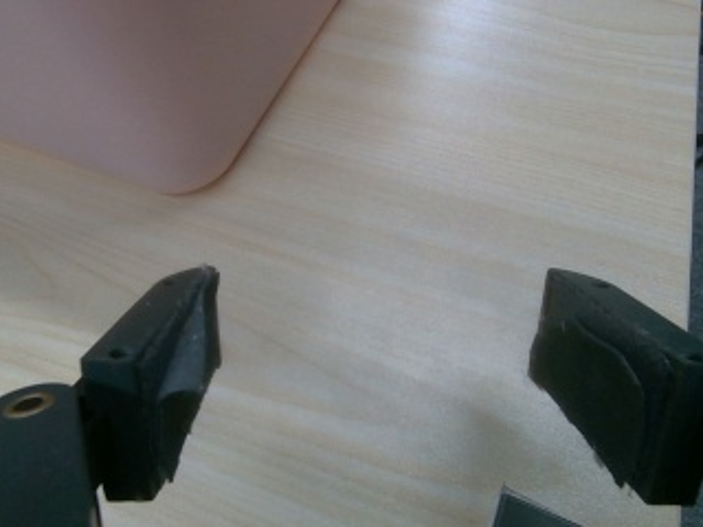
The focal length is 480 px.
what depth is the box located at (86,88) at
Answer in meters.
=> Approximately 0.132 m
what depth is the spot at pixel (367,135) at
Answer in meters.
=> Approximately 0.176 m
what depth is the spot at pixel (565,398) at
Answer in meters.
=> Approximately 0.090 m
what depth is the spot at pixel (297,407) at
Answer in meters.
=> Approximately 0.132 m
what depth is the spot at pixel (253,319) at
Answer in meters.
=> Approximately 0.143 m
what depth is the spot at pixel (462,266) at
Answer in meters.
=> Approximately 0.152 m
